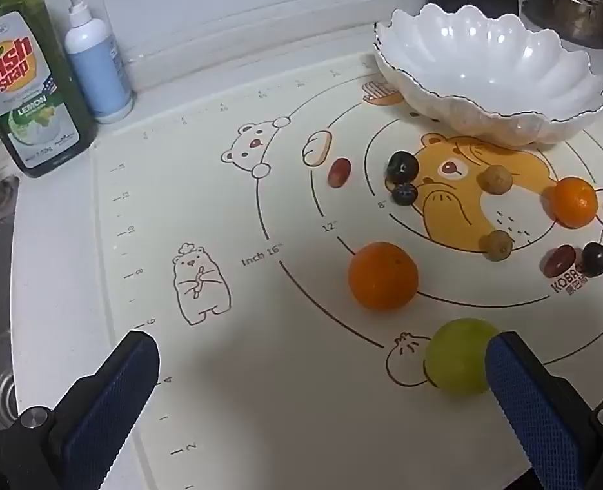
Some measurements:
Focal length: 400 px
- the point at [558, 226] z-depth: 29.8 centimeters
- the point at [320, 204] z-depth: 33.6 centimeters
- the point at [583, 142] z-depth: 36.4 centimeters
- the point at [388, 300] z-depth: 24.7 centimeters
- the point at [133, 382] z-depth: 9.3 centimeters
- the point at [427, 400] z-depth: 22.9 centimeters
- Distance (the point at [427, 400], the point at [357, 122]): 28.8 centimeters
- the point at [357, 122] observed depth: 40.3 centimeters
